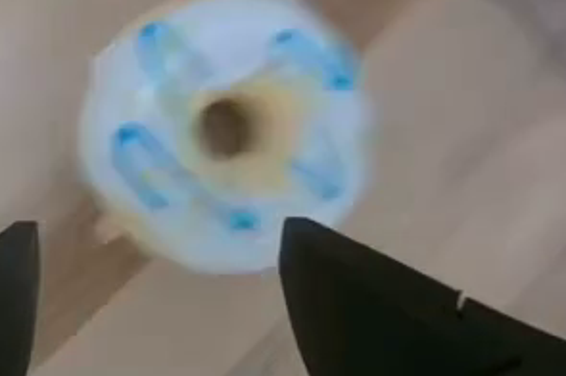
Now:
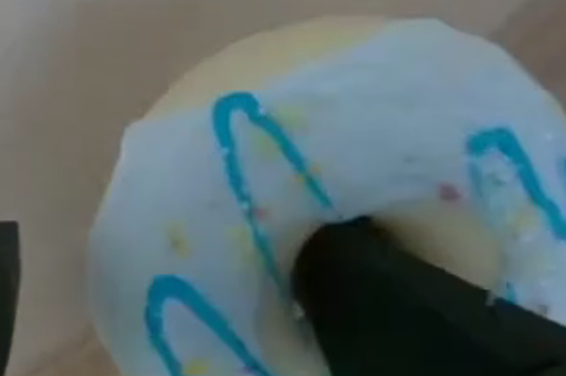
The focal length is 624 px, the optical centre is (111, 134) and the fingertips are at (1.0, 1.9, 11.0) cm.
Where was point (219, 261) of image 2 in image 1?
[155, 113]
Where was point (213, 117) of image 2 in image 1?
[142, 35]
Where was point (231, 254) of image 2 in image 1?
[161, 108]
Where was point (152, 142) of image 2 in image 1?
[110, 54]
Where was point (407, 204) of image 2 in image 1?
[251, 73]
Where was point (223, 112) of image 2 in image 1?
[146, 31]
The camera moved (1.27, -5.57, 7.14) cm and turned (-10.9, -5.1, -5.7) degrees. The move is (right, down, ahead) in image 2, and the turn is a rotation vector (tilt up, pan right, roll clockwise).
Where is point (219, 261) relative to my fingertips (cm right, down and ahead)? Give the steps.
Match in image 1: (155, 113)
Lens distortion: small
Without the rotation = (155, 113) rotated by (10.9, 5.1, 5.7) degrees = (221, -1)
Disparity in y = -1 - 261 = -262 px
Pixels from centre = -1 - 134 = -135 px
Depth = (focal length × move down - pixels from centre × move ahead) / disparity = (624 × (-5.57) - (-135) × 7.14) / (-262) = (-3475.68 - (-963.9)) / (-262) = -2511.78 / (-262) = 9.6 cm
Right of the camera = (x - centre x) × depth / focal length = (219 - 111) × 9.6 / 624 = 1.7 cm
Down from the camera = (y - centre y) × depth / focal length = (261 - 134) × 9.6 / 624 = 2.0 cm
Offset = (right, down, depth) - fingertips = (1.7, 2.0, 9.6) - (1.0, 1.9, 11.0) = (0.7, 0.1, -1.4) cm
Would closing now pinch that exact spot? yes
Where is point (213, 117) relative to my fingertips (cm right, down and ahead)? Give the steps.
Match in image 1: (142, 35)
Lens distortion: small
Without the rotation = (142, 35) rotated by (10.9, 5.1, 5.7) degrees = (218, -87)
Disparity in y = -87 - 117 = -204 px
Pixels from centre = -87 - 134 = -221 px
Depth = (focal length × move down - pixels from centre × move ahead) / disparity = (624 × (-5.57) - (-221) × 7.14) / (-204) = (-3475.68 - (-1577.94)) / (-204) = -1897.74 / (-204) = 9.3 cm
Right of the camera = (x - centre x) × depth / focal length = (213 - 111) × 9.3 / 624 = 1.5 cm
Down from the camera = (y - centre y) × depth / focal length = (117 - 134) × 9.3 / 624 = -0.3 cm
Offset = (right, down, depth) - fingertips = (1.5, -0.3, 9.3) - (1.0, 1.9, 11.0) = (0.5, -2.2, -1.7) cm
Would closing now pinch that exact spot? no
